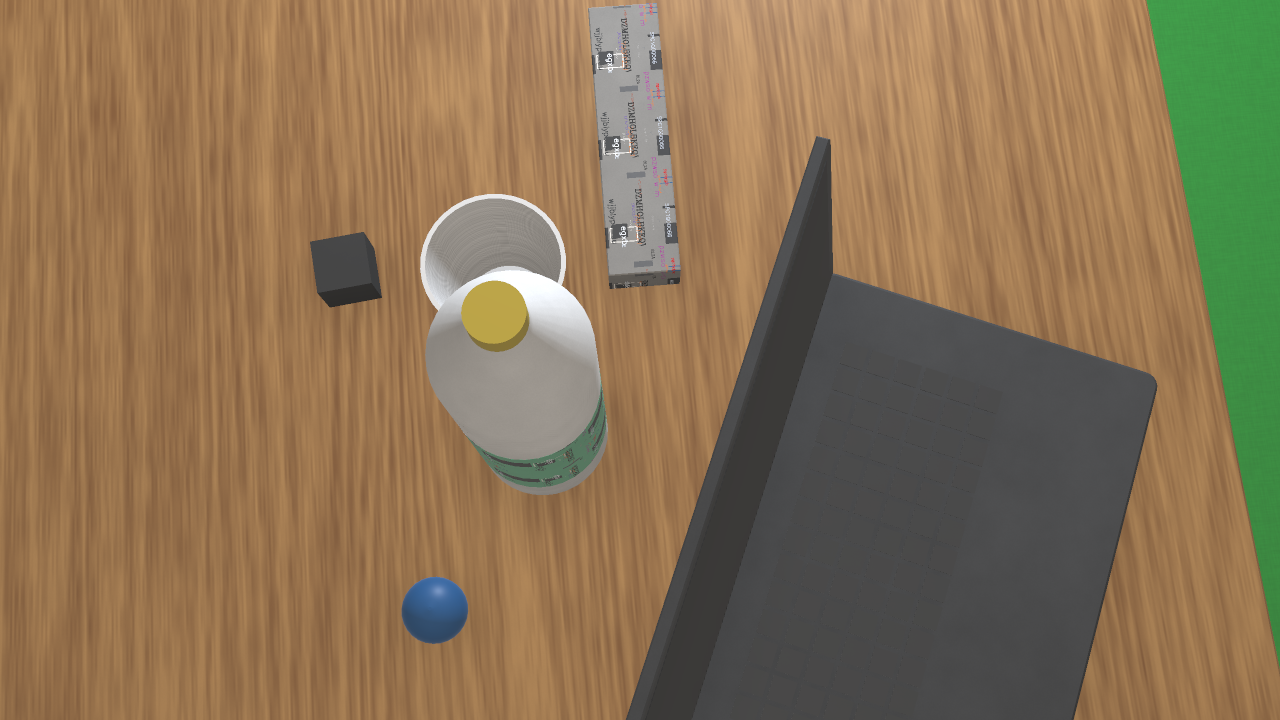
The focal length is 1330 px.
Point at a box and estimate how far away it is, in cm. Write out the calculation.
Position in the image: (634, 147)
Opposite edges: (599, 148), (668, 143)
Size in pixels = √((668 - 599)² + (148 - 143)²) = 69 px
Real size ≈ 4.8 cm
Distance from the camera = focal length · real size / size in pixels = 1330 · 4.8 / 69 = 92.5 cm
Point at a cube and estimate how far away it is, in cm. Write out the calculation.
Position in the image: (345, 269)
Opposite edges: (339, 236), (351, 303)
Size in pixels = √((351 - 339)² + (303 - 236)²) = 68 px
Real size ≈ 4.7 cm
Distance from the camera = focal length · real size / size in pixels = 1330 · 4.7 / 68 = 91.9 cm
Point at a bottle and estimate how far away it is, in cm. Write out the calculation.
Position in the image: (521, 379)
Opposite edges: (461, 429), (592, 331)
Size in pixels = √((592 - 461)² + (429 - 331)²) = 164 px
Real size ≈ 8.3 cm
Distance from the camera = focal length · real size / size in pixels = 1330 · 8.3 / 164 = 67.3 cm
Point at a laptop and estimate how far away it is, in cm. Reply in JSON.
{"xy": [895, 510], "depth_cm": 88.6}
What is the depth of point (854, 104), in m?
0.97
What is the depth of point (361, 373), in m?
0.92
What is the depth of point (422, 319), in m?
0.93
